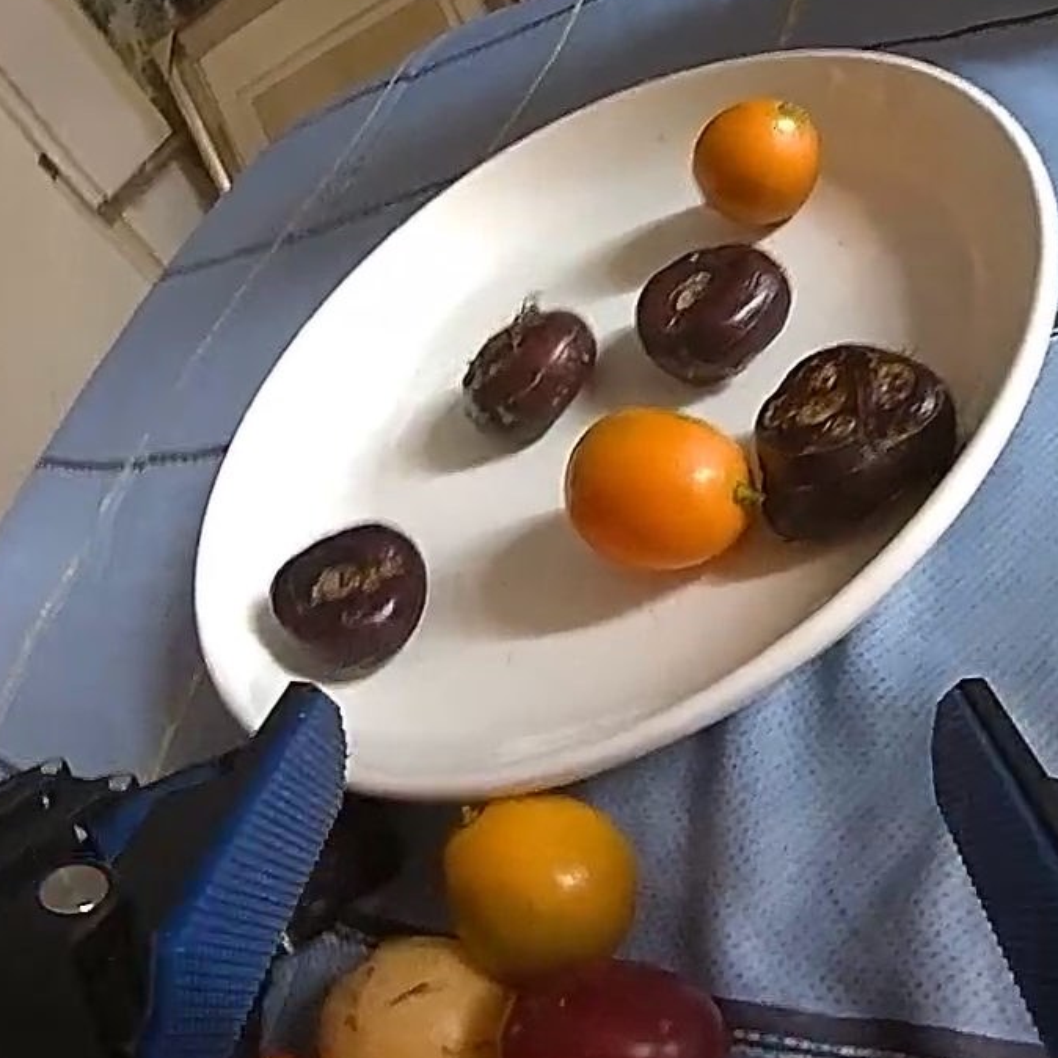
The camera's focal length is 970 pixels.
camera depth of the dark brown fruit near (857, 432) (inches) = 7.3
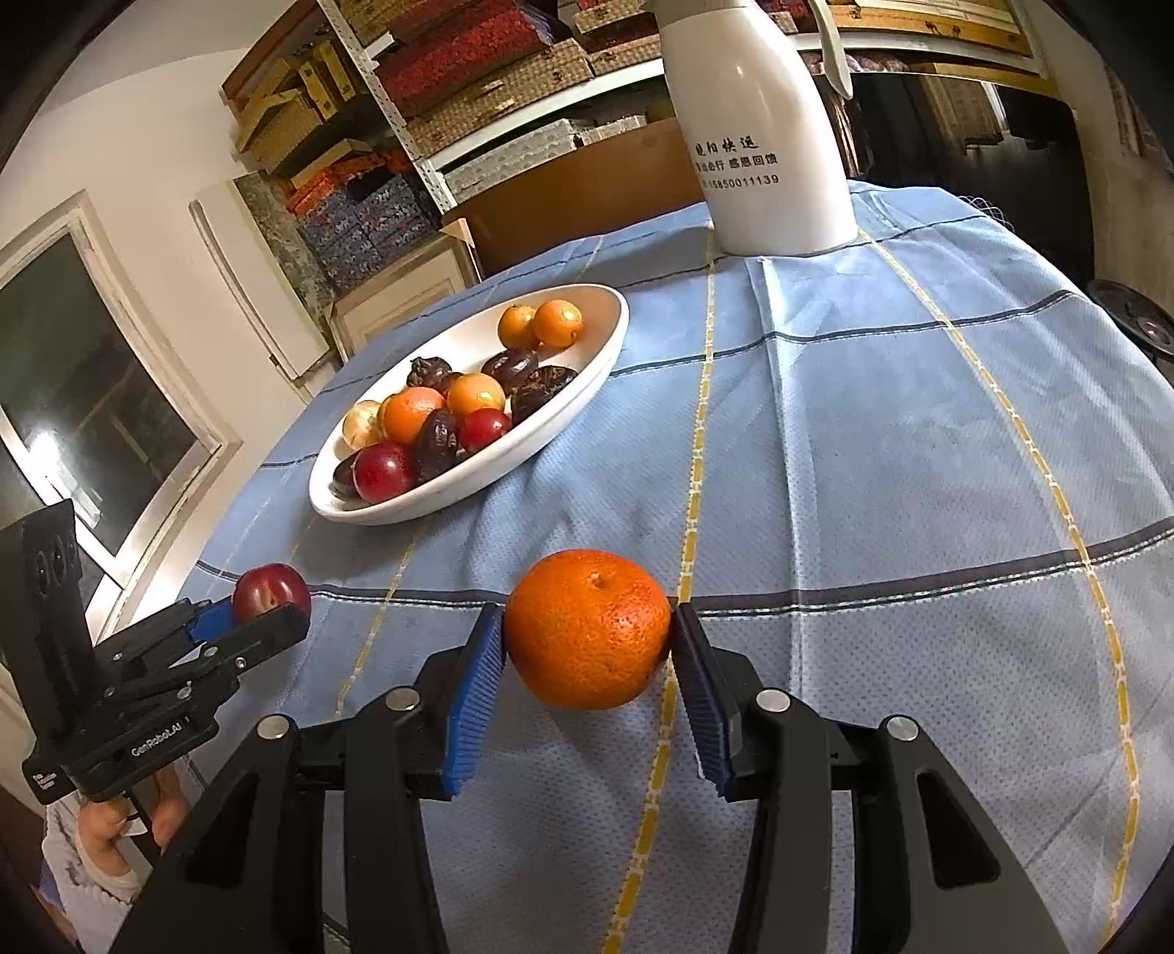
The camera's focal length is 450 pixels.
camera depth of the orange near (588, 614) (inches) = 4.2
